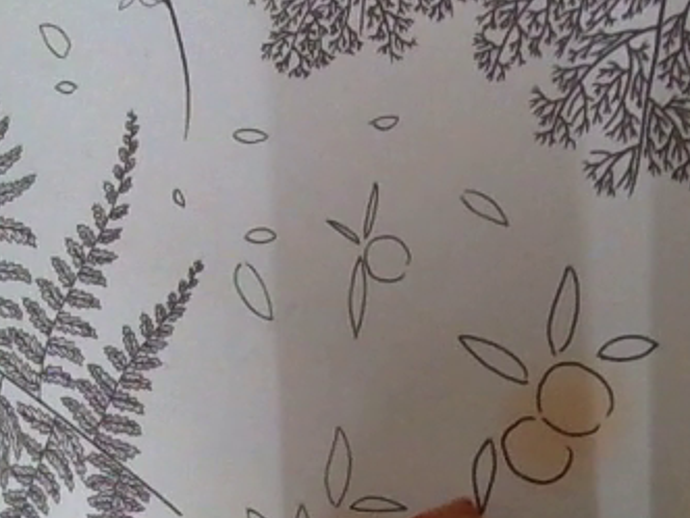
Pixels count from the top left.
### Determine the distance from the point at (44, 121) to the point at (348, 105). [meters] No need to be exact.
0.06 m

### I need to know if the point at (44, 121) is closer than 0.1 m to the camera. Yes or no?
no

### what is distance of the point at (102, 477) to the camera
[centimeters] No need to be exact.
13 cm

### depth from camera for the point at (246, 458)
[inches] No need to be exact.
5 in

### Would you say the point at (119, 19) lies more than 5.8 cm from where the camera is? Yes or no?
yes

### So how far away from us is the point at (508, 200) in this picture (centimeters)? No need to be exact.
11 cm

